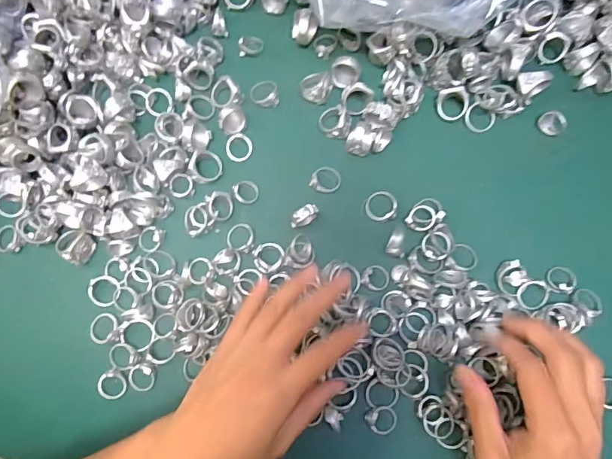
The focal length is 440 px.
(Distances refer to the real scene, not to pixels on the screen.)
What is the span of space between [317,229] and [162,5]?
0.753 ft

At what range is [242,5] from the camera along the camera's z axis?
1.340 ft

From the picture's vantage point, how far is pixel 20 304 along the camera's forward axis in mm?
345

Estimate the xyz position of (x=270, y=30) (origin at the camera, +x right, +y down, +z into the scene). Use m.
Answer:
(-0.033, -0.179, 0.409)

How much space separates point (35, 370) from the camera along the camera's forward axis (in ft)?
1.093

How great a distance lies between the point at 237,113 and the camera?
38.0cm

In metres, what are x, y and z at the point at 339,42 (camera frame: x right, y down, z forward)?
(0.028, -0.164, 0.403)

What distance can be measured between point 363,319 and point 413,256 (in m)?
0.065

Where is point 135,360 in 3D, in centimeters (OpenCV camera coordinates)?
(-13.3, 10.2, 32.8)

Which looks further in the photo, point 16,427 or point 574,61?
point 574,61

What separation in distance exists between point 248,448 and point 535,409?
0.164 m

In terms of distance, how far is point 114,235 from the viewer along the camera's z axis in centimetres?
34.5

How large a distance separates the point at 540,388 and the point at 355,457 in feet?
0.473

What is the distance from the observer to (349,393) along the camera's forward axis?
32.9 centimetres

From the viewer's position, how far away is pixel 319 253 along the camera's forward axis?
1.181 ft

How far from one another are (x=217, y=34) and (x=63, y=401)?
13.18 inches

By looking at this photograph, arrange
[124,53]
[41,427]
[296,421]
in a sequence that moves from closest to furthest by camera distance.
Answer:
1. [296,421]
2. [41,427]
3. [124,53]

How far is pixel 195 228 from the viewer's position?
35.5 centimetres

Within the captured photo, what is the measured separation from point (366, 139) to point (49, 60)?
266 mm

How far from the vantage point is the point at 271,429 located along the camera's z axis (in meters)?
0.239

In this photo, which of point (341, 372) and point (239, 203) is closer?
point (341, 372)

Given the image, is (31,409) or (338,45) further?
(338,45)

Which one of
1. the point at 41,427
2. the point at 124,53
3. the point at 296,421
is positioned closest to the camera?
the point at 296,421
